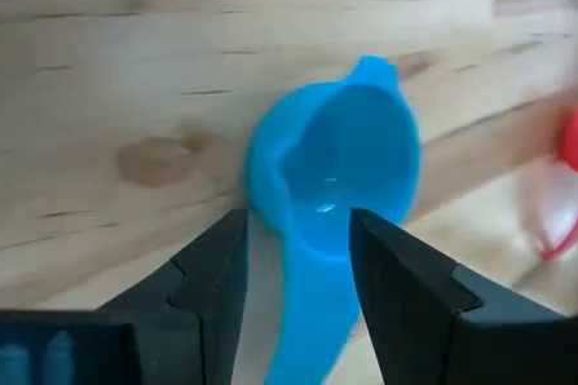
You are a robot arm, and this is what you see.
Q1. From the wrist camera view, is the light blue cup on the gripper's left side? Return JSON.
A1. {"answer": false}

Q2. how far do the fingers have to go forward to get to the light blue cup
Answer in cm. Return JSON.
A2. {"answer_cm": 6.6}

